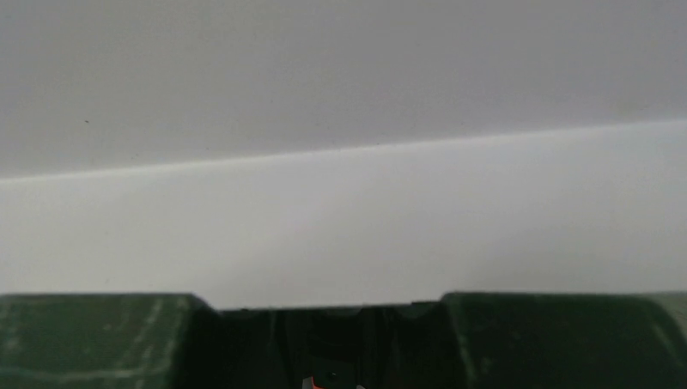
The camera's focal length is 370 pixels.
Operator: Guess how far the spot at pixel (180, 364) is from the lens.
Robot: 34 mm.
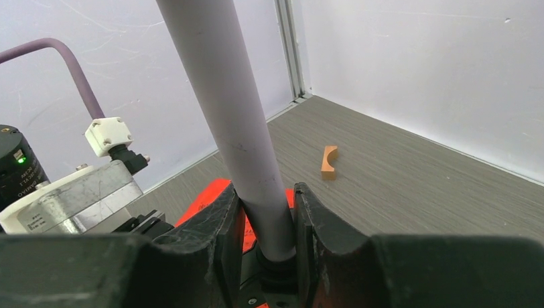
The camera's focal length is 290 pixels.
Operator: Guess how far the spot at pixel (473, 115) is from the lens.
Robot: 505 mm.
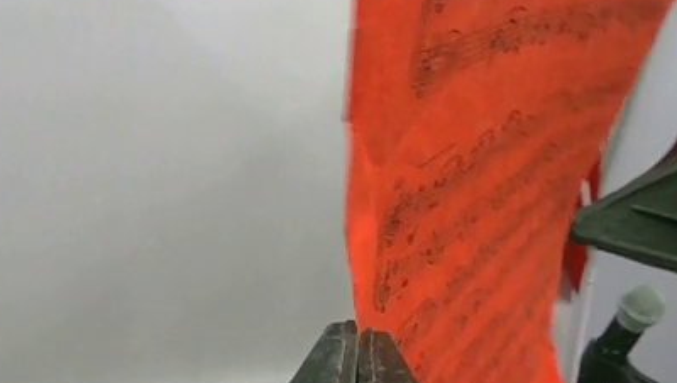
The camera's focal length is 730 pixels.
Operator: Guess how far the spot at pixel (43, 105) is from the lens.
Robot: 815 mm.
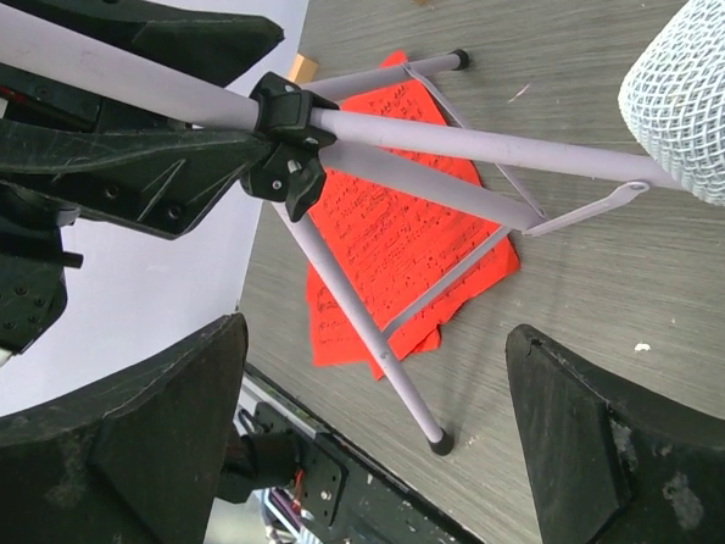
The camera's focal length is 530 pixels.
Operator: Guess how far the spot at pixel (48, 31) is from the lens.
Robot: 191 mm.
